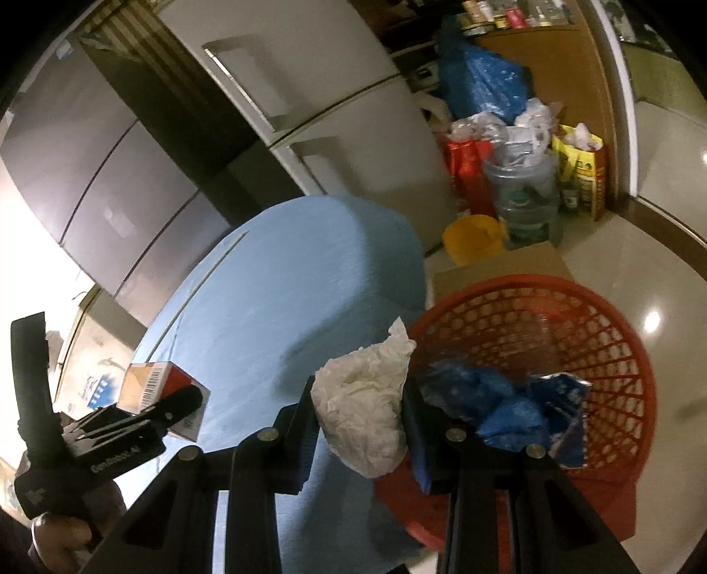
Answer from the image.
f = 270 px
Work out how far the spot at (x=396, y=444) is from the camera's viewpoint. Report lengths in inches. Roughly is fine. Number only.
4
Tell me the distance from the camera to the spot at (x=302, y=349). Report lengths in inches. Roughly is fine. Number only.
9
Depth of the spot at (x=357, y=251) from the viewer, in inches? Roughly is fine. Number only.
11
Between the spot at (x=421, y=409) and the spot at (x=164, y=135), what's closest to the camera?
spot at (x=421, y=409)
